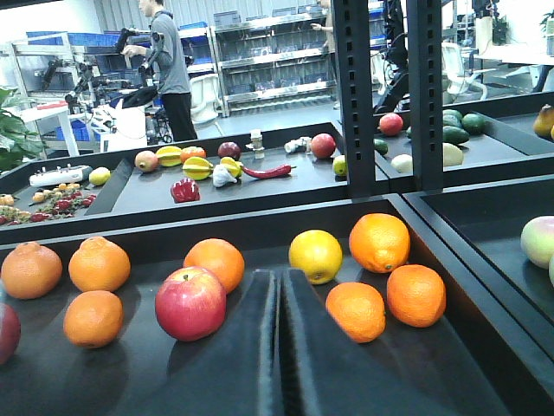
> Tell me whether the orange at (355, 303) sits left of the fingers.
No.
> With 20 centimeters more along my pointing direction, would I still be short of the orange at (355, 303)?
Yes.
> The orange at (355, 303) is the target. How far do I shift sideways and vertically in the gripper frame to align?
9.1 centimeters right, then 23.8 centimeters down.
